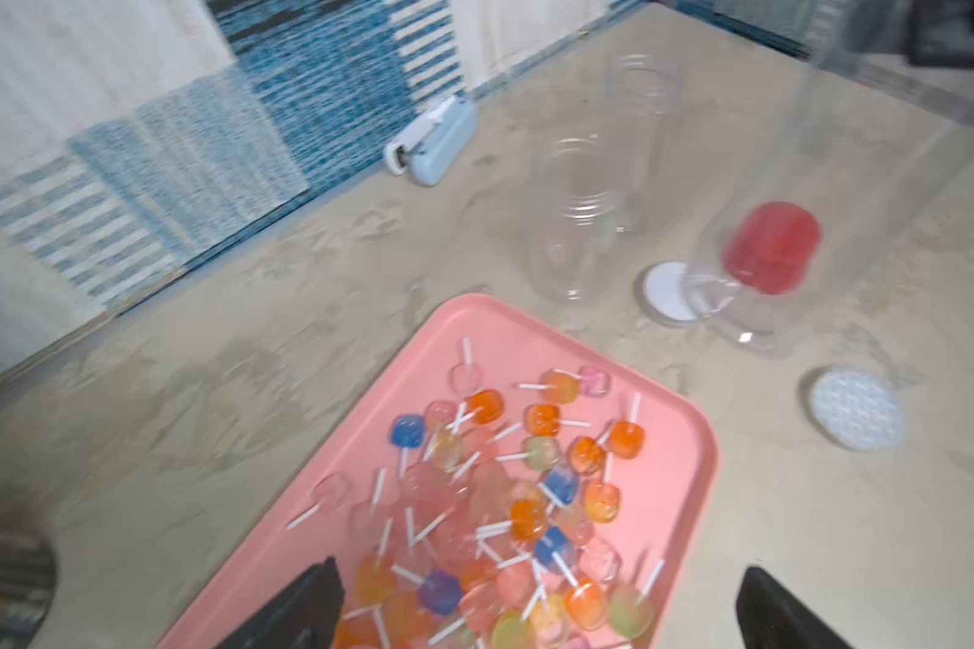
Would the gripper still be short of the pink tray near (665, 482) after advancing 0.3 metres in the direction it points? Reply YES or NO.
NO
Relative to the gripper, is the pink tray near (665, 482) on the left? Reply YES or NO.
NO
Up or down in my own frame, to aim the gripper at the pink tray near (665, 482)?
down
